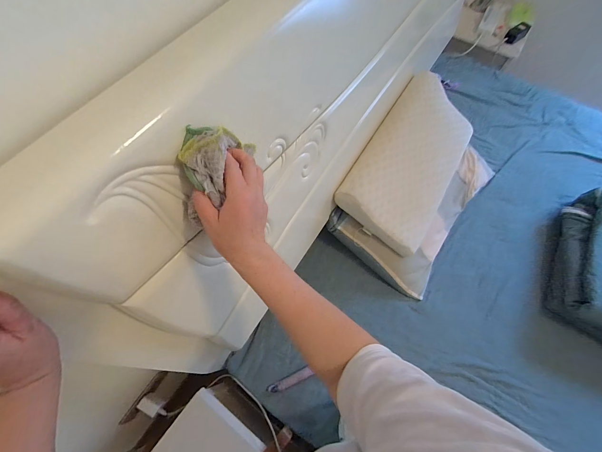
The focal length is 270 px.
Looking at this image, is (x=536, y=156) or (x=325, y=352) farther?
(x=536, y=156)

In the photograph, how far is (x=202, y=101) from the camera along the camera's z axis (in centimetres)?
32.4

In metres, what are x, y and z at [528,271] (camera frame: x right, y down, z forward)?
(0.813, 0.162, 0.968)

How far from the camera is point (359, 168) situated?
81.4 centimetres

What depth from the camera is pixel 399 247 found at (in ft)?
2.689

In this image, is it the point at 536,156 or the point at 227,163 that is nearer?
the point at 227,163

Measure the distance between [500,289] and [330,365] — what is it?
0.881m

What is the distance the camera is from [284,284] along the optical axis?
334 mm

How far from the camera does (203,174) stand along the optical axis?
303mm

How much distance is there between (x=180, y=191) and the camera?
0.327 meters

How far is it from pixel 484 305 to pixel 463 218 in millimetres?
322

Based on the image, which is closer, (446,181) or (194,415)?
(194,415)

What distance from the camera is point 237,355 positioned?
32.24 inches

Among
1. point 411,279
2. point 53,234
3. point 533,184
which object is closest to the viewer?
point 53,234

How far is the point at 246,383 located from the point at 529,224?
1.148 metres

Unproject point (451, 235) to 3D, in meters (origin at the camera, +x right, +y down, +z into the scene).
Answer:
(0.559, 0.035, 1.009)

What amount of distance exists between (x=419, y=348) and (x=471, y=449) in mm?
807

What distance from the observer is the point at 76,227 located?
0.791 feet

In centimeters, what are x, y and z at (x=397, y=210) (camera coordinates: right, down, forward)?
(29.5, -4.7, 82.5)

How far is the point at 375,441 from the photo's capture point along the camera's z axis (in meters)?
0.227

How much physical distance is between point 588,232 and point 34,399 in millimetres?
1335

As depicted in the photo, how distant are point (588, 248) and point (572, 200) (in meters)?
0.254

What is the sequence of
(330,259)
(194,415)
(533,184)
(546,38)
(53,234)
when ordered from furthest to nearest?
(546,38) > (533,184) > (330,259) > (194,415) > (53,234)
